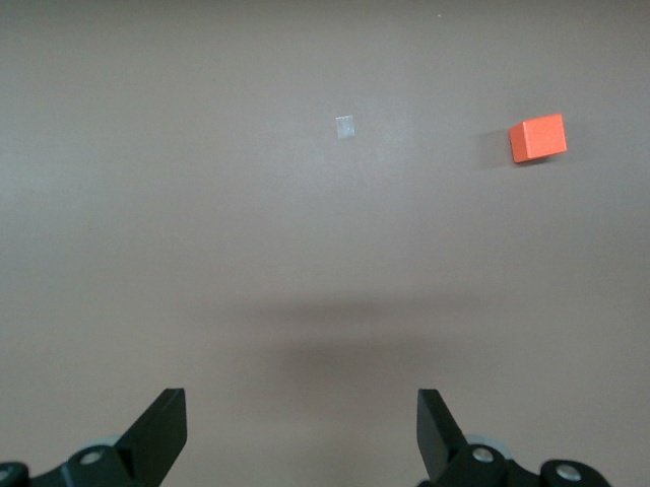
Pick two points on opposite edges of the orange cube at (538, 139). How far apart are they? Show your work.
Actual span ≈ 4.9 cm
Edges: (534, 119), (542, 157)
Apparent span = √((542 - 534)² + (157 - 119)²) = 39 px
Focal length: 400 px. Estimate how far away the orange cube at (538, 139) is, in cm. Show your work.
Depth = focal length · actual span / apparent span = 400 · 4.9 / 39 = 50.3 cm
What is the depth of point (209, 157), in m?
0.573
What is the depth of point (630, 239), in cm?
54.3
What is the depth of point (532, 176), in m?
0.544
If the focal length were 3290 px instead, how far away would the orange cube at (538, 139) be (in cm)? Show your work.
Depth = focal length · actual span / apparent span = 3290 · 4.9 / 39 = 413.4 cm
